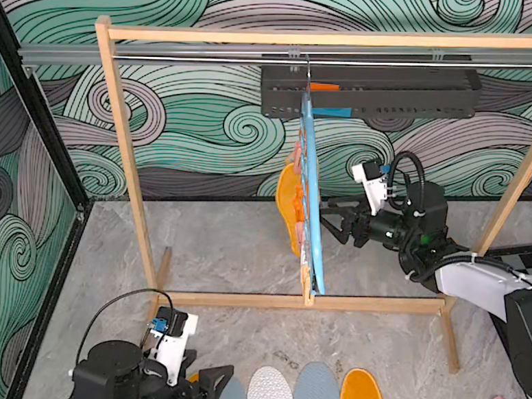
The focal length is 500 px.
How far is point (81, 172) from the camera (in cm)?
121.2
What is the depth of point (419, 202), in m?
0.769
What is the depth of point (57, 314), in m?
1.036
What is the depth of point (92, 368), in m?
0.516
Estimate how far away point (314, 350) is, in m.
0.974
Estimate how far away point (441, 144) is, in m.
1.168
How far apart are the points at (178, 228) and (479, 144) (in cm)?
73.3
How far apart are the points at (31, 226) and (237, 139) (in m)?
0.484
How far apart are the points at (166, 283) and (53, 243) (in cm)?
30.2
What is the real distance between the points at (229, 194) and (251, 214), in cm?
9.9
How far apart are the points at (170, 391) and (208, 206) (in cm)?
65.4
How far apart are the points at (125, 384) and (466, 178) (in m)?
0.982
